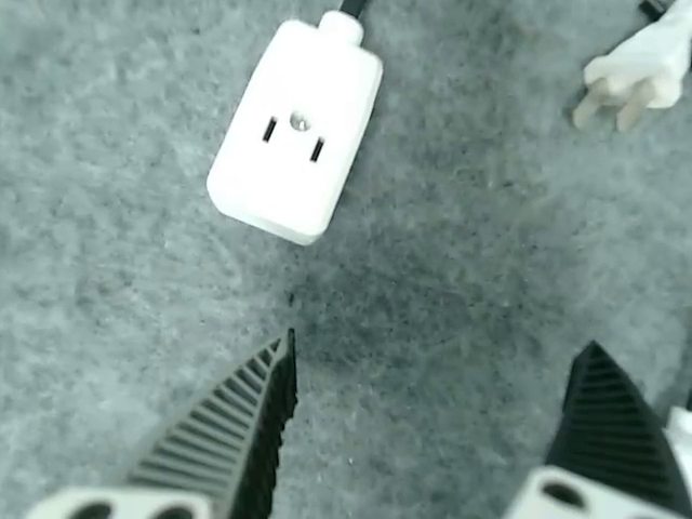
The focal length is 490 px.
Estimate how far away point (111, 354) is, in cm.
13.1
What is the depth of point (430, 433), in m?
0.141
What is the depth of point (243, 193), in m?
0.110
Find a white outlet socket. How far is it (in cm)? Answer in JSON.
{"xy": [293, 130], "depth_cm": 11.3}
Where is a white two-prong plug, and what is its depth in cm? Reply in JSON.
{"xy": [633, 76], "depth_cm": 13.2}
